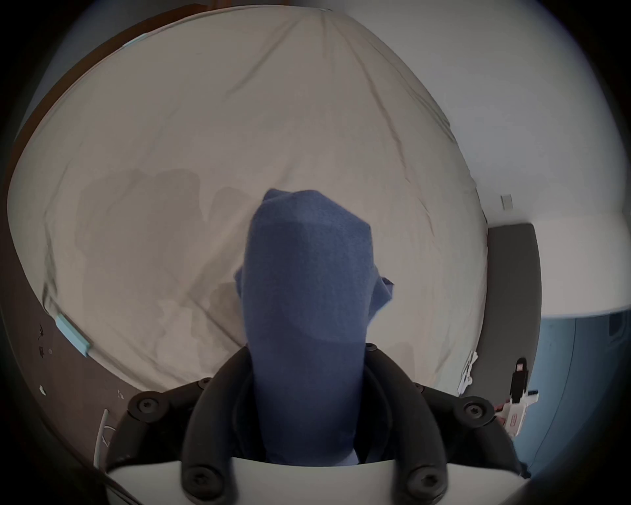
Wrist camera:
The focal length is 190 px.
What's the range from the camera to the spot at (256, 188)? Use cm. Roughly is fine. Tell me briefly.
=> 19 cm from the camera.
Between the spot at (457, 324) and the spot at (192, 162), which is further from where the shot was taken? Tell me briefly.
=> The spot at (457, 324) sits farther back.
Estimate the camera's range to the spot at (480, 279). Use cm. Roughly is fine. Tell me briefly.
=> Somewhere near 86 cm.
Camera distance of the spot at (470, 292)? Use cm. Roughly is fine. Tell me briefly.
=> It's about 67 cm away.
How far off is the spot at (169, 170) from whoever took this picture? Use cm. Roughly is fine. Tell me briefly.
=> Estimated at 14 cm.
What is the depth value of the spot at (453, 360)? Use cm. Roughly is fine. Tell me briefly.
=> It's about 55 cm away.
